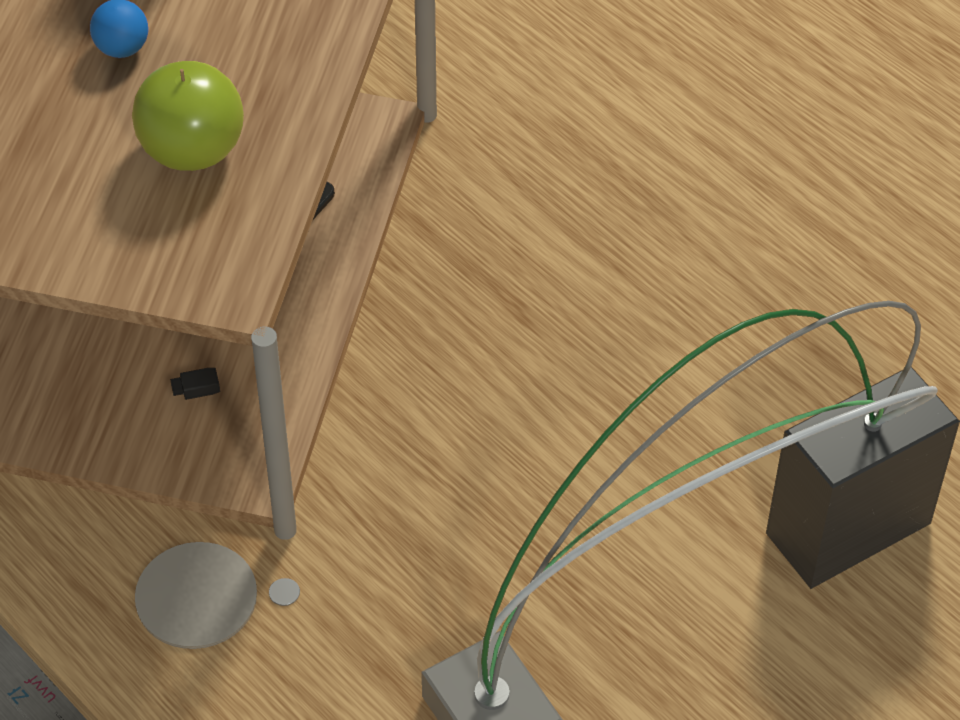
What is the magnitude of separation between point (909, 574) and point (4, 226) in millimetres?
714

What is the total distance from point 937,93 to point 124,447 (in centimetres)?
77.8

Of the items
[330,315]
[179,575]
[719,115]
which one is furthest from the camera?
[719,115]

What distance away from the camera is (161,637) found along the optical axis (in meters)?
1.761

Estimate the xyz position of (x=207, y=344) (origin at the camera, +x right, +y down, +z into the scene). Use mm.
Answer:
(-217, -12, 1912)

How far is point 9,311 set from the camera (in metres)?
1.931

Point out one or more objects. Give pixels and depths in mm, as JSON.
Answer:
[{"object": "ball", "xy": [119, 28], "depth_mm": 1754}, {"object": "coin", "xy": [284, 592], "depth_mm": 1787}]

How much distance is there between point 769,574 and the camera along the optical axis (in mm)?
1801

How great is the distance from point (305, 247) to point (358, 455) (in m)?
0.205

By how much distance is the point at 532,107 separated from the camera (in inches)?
82.14

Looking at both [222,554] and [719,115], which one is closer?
[222,554]

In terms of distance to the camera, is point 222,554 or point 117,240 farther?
point 222,554

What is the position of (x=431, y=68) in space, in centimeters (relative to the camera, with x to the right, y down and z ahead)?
(-4.1, -24.6, 202.4)

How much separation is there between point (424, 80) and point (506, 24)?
5.82 inches

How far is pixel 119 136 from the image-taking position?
1.739 m

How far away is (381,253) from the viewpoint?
198.7 centimetres

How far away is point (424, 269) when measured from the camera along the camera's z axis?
1977 mm

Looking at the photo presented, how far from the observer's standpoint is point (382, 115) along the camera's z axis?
6.764ft
